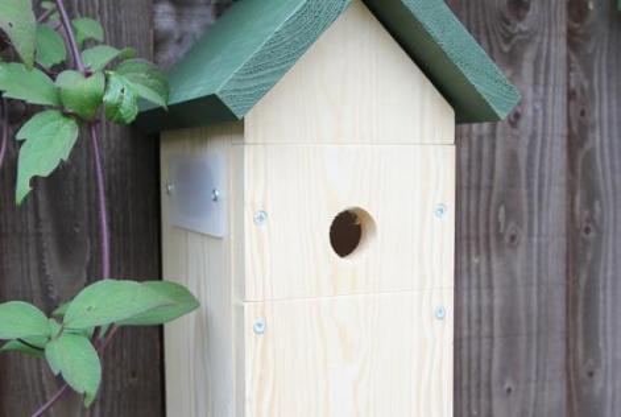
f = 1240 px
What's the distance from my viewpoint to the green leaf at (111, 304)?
Around 0.705 metres.
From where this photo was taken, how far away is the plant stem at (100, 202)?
Around 0.774 metres.
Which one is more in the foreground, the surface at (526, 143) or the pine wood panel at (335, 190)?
The pine wood panel at (335, 190).
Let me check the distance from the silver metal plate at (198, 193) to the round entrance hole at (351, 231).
Around 0.155 metres.
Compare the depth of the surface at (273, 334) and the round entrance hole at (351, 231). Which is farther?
The round entrance hole at (351, 231).
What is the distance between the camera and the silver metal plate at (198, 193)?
Around 0.798 metres.
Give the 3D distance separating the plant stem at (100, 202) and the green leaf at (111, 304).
Around 0.092 metres.
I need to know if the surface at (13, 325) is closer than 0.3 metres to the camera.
No.
